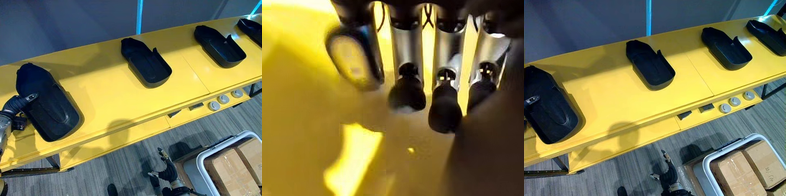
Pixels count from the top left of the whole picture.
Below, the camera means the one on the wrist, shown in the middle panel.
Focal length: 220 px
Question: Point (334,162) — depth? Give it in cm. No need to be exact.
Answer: around 16 cm

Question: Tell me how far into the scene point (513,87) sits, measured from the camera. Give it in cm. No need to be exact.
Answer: around 9 cm

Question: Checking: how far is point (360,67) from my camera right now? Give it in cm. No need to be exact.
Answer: around 8 cm

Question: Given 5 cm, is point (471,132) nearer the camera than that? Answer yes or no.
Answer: no

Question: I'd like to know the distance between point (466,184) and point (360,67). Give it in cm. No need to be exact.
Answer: around 7 cm

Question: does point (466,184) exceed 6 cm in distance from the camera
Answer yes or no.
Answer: yes

